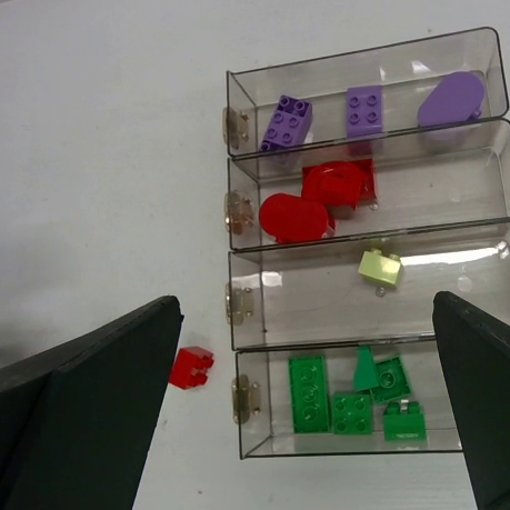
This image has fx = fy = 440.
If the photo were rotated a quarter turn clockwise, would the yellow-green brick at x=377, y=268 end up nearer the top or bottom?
Bottom

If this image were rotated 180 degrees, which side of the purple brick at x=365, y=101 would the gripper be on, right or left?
Right

